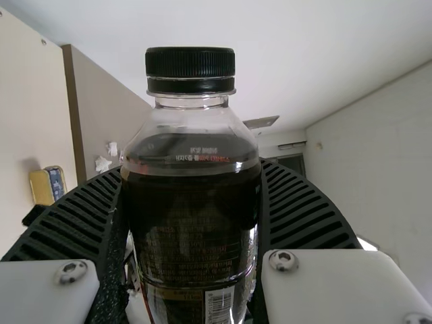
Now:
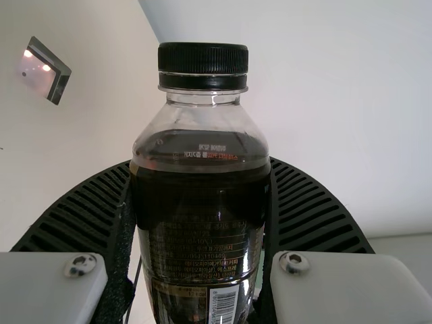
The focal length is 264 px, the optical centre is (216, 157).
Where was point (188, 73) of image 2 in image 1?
moved
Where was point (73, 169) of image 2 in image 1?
out of view
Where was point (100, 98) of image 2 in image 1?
out of view
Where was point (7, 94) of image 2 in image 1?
out of view
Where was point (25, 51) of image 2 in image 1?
out of view
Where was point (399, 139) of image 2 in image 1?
out of view
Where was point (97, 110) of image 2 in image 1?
out of view
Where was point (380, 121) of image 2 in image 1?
out of view
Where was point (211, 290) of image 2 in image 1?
moved
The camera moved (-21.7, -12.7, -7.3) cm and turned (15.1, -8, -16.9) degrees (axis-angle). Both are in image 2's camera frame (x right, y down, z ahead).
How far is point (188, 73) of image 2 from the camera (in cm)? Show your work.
Match in image 1: it moved, so can't triangulate
Estimated depth ~ 9.7 cm
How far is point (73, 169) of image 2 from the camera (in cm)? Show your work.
Match in image 1: out of view, so can't triangulate
Estimated depth ~ 36.4 cm
